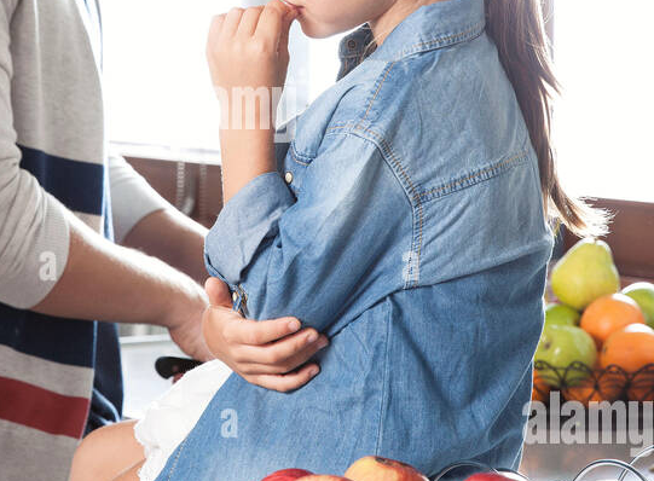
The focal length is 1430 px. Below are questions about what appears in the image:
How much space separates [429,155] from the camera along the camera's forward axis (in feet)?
3.59

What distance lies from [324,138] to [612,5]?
4.85 ft

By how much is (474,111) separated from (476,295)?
0.47 ft

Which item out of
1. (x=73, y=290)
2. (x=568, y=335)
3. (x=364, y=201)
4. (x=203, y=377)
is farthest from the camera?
(x=568, y=335)

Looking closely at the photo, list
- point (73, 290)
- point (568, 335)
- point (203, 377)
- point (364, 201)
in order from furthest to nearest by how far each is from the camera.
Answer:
point (568, 335), point (73, 290), point (203, 377), point (364, 201)

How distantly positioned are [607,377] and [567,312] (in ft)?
0.44

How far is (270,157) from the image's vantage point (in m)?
1.15

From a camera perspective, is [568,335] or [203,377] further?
[568,335]

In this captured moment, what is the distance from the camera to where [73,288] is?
1.56 metres

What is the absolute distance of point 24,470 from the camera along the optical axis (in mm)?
1634

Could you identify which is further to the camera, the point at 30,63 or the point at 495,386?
the point at 30,63

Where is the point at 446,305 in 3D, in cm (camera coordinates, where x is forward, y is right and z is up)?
(111, 9, -5)

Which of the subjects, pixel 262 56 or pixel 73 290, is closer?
pixel 262 56

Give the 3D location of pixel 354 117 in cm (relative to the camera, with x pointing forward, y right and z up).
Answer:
(110, 2, 9)

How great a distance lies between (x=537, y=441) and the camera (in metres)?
1.84

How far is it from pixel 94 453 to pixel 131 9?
226 cm

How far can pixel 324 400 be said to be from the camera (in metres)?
1.11

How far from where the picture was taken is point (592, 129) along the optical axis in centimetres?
254

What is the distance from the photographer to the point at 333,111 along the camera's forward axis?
1.12 metres

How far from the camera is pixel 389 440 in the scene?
1.09m

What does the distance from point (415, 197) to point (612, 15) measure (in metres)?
1.50

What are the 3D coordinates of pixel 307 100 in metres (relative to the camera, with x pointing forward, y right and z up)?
(3.07, -0.04, 0.30)

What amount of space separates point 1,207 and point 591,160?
1327 millimetres
